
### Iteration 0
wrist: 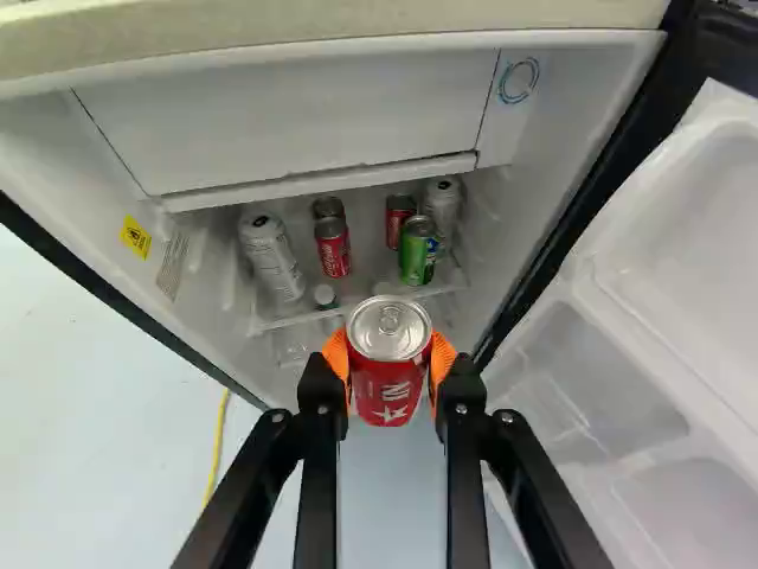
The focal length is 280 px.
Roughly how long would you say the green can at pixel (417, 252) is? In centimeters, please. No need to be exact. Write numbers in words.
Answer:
twelve centimetres
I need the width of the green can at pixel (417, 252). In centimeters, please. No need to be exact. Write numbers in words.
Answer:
six centimetres

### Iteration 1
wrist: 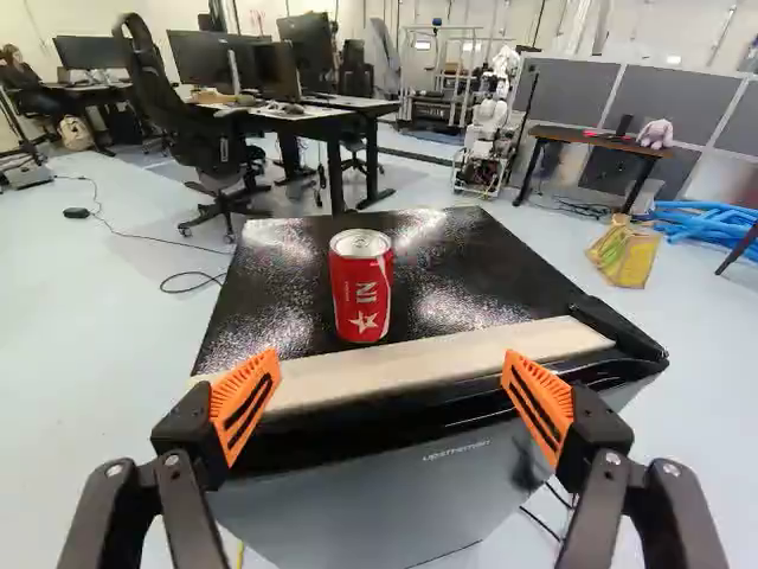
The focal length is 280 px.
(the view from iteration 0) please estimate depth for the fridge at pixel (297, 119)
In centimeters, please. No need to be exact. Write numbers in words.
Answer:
twenty-four centimetres
